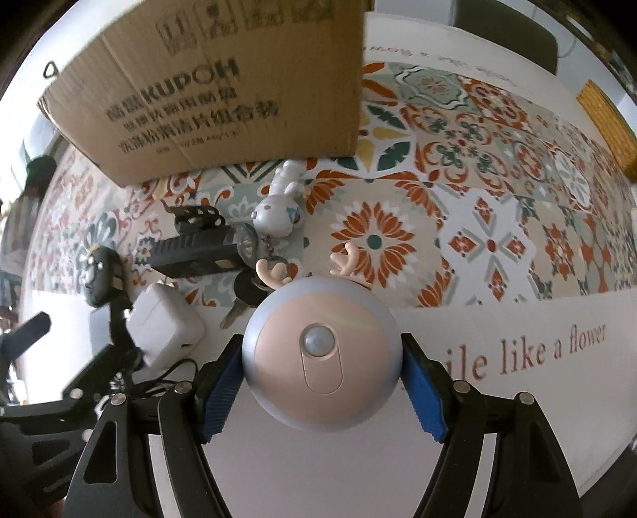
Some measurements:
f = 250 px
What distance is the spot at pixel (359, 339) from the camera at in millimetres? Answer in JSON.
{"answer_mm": 91}
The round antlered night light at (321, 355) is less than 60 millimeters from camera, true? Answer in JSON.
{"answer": false}
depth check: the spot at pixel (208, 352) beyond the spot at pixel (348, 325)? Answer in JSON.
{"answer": true}
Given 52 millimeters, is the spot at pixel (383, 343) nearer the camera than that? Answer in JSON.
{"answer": false}
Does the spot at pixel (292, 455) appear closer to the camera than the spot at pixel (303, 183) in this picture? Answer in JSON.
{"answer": true}
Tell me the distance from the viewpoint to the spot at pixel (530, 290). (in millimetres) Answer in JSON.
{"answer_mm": 138}
